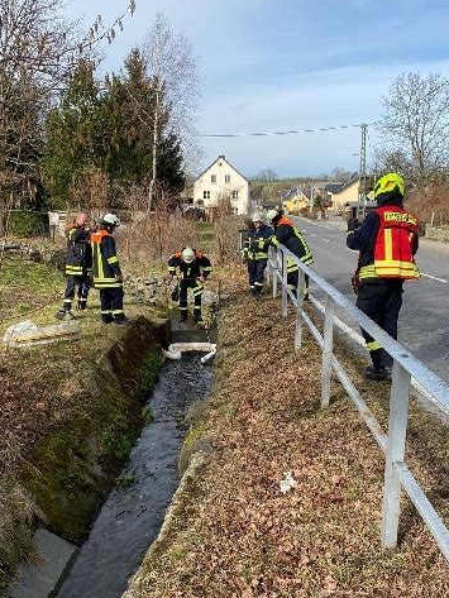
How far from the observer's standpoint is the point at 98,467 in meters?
6.07

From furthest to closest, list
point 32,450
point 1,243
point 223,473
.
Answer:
point 1,243 → point 32,450 → point 223,473

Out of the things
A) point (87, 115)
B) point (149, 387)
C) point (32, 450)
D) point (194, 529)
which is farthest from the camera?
point (87, 115)

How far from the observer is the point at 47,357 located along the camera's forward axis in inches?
294

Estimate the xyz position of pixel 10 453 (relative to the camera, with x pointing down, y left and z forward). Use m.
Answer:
(1.31, 1.81, 4.96)

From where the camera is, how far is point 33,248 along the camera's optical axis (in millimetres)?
20811

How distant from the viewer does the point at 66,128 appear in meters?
25.8

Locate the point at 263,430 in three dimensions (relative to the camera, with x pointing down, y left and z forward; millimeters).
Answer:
(1092, -325, 4893)

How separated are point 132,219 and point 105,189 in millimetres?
1422

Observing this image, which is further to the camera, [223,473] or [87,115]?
[87,115]

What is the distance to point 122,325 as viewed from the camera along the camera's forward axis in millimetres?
9674

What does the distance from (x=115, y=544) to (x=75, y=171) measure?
23123mm

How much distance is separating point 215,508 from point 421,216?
34167 millimetres

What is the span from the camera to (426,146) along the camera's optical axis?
47.4m

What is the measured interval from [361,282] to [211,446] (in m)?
2.10

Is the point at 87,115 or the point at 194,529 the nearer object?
the point at 194,529

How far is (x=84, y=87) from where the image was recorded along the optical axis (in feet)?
16.3

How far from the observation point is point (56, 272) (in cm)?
1607

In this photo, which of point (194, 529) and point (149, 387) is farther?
point (149, 387)

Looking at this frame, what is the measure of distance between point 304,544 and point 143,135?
2909 cm

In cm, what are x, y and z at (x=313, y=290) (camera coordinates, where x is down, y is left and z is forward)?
(-18, -183, 1234)

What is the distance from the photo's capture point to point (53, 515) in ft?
16.3

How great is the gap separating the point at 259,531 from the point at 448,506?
1.09 metres
